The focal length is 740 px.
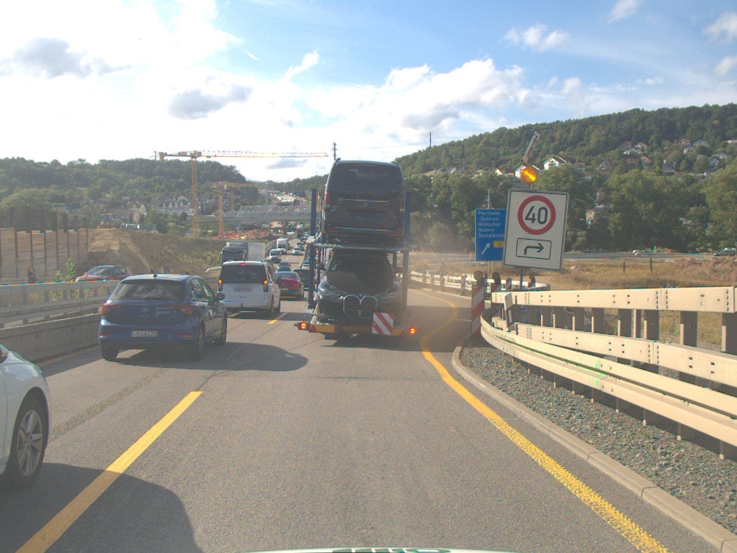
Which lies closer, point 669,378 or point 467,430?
point 669,378

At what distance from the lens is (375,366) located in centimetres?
1257

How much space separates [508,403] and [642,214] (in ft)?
25.4

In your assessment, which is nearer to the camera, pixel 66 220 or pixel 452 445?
pixel 452 445

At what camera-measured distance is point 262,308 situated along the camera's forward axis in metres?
23.8

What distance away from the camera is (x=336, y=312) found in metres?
15.5

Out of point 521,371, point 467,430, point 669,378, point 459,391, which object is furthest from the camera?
point 521,371

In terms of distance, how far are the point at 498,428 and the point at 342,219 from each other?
8969 mm

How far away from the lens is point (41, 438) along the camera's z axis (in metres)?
5.38

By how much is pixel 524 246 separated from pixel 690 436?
32.3 ft

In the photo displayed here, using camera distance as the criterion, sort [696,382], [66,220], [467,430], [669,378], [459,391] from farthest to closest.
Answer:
1. [66,220]
2. [459,391]
3. [467,430]
4. [696,382]
5. [669,378]

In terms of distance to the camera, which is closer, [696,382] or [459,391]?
[696,382]

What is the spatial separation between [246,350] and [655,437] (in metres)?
9.37

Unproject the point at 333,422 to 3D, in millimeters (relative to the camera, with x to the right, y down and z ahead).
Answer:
(-364, 1465, 7820)

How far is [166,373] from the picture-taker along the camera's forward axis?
37.3 feet

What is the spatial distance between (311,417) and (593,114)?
10.1 metres

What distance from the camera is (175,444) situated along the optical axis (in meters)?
6.75

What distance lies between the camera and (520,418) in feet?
26.8

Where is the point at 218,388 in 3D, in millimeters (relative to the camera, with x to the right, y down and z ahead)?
(-2018, 1435, 9947)

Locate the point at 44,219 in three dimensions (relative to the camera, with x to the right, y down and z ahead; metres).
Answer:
(-27.62, -4.61, 62.79)

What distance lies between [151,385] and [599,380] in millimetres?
5974

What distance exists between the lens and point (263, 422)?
7.76 m

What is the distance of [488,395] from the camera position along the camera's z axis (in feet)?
31.6
